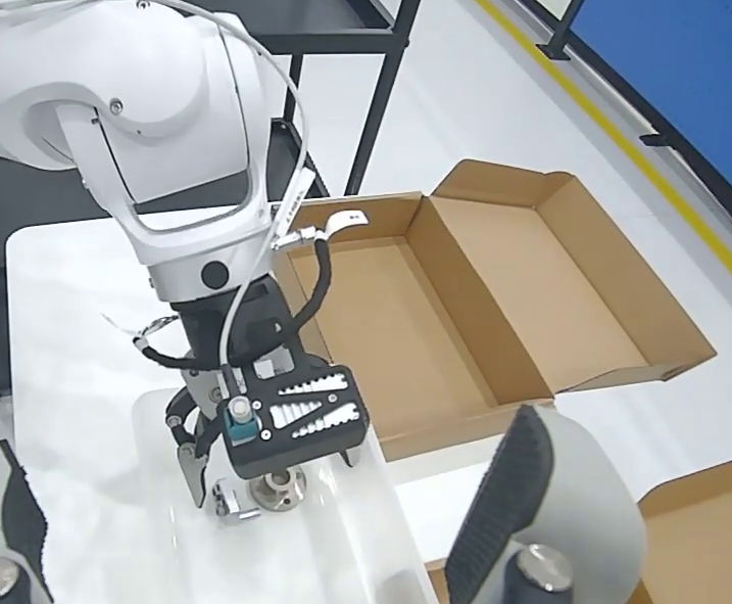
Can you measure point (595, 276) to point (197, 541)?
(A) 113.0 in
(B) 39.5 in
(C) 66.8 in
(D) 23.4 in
(D) 23.4 in
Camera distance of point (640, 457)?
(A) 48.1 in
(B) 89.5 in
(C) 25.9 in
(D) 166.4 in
(A) 48.1 in
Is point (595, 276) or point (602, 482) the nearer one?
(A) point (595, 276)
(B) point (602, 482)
(B) point (602, 482)
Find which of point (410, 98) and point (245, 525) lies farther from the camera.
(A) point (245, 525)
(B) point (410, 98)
(B) point (410, 98)
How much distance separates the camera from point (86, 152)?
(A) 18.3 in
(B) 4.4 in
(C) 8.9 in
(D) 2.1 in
(C) 8.9 in
